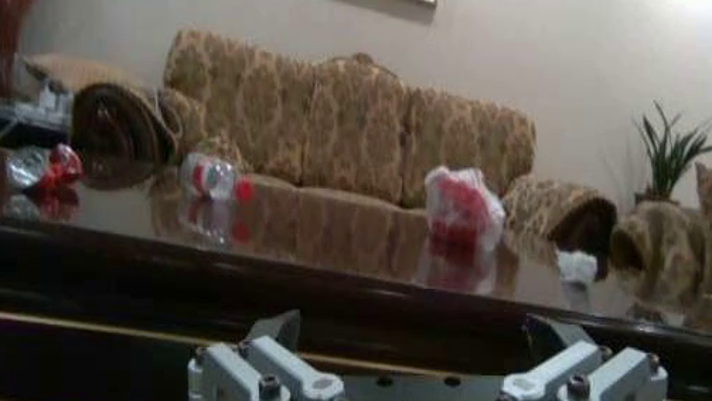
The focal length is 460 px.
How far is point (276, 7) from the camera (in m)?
2.73
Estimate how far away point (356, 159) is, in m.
2.47
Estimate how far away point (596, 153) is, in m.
3.10
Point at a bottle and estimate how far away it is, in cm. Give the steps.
Location: (207, 176)
Endpoints: (181, 169), (234, 183)
Size in pixels = sqrt((234 - 181)^2 + (183 - 169)^2) = 55 px
Actual size ≈ 11.9 cm
Distance from the camera = focal length * actual size / size in pixels = 460 * 11.9 / 55 = 99.5 cm
